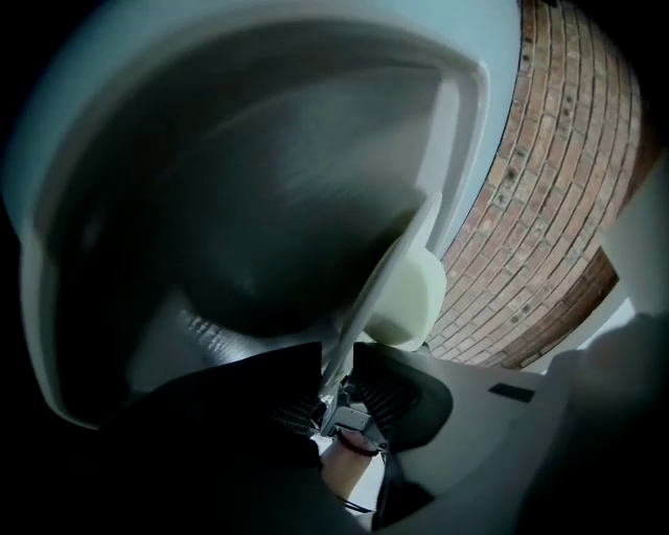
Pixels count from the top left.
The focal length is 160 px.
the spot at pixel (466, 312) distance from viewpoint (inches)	24.1
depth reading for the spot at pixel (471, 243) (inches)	20.9
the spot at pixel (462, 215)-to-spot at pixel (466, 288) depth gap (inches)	5.6
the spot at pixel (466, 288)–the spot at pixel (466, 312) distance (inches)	5.0
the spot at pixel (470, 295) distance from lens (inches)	22.9
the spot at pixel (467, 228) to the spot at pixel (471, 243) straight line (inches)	2.6
